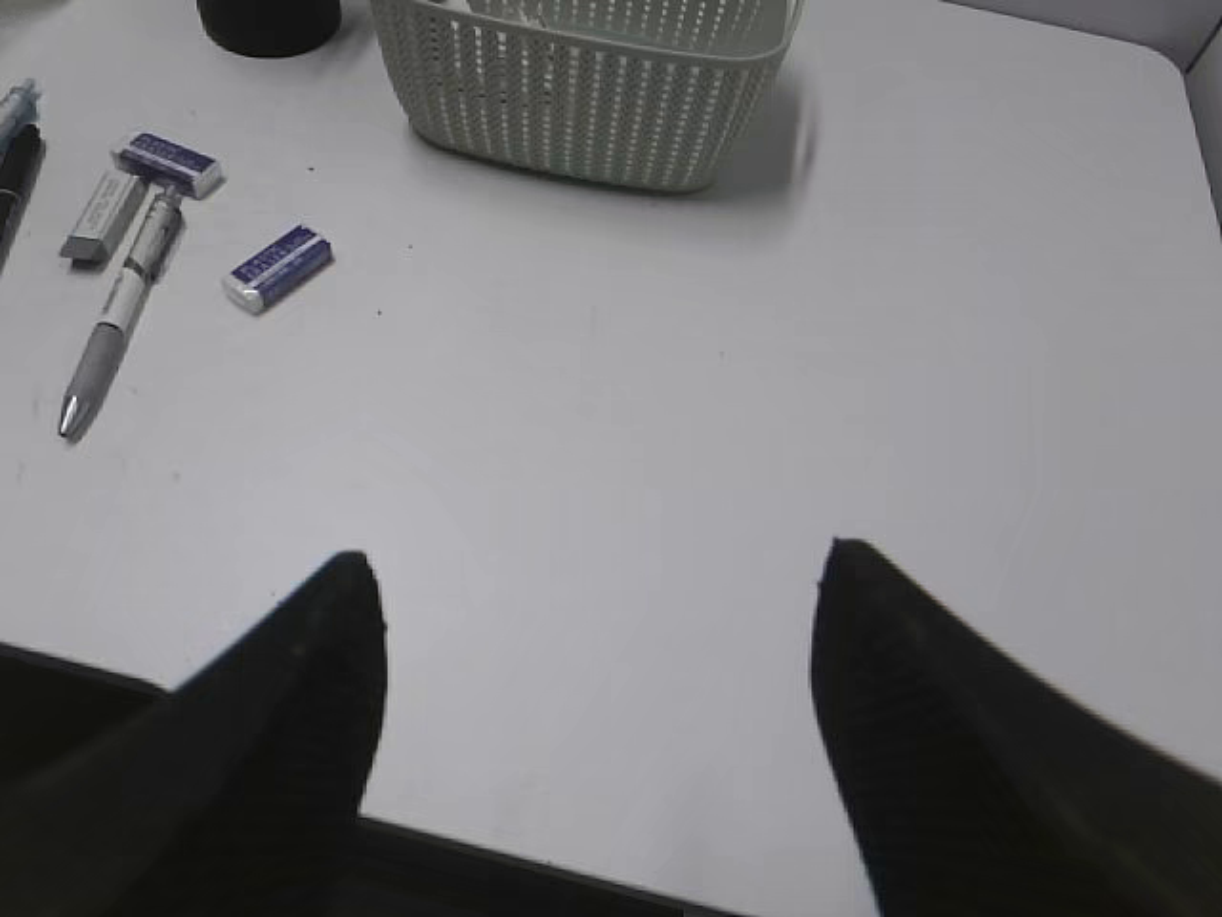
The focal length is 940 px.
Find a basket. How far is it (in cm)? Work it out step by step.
Position in the image: (594, 86)
Edges: (398, 96), (760, 96)
Size in the image = 760 - 398 = 362 px
Real size ≈ 18.1 cm
Distance from the camera = focal length · real size / size in the image = 940 · 18.1 / 362 = 47.0 cm
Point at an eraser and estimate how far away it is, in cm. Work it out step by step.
Position in the image: (279, 270)
Edges: (234, 301), (322, 237)
Size in the image = √((322 - 234)² + (301 - 237)²) = 109 px
Real size ≈ 5.0 cm
Distance from the camera = focal length · real size / size in the image = 940 · 5.0 / 109 = 43.1 cm
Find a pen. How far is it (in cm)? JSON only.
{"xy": [117, 325], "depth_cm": 40.5}
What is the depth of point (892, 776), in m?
0.097
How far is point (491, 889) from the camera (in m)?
0.308
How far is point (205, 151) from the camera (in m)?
0.482
